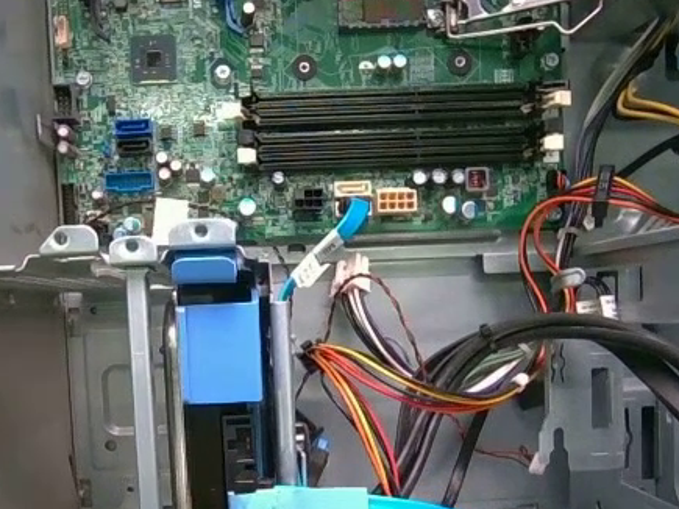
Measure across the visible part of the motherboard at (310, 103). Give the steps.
Actual size ≈ 23.4 cm
Opposite edges: (56, 103), (554, 103)
Size in pixels = 554 − 56 = 498 px
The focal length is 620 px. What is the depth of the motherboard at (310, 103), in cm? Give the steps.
Depth = focal length × actual size ÷ size in pixels = 620 × 23.4 ÷ 498 = 29.1 cm
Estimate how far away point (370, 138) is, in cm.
29.5
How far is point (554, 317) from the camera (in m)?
0.246
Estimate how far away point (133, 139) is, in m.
0.291
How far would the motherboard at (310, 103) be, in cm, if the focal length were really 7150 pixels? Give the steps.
Depth = focal length × actual size ÷ size in pixels = 7150 × 23.4 ÷ 498 = 336.0 cm
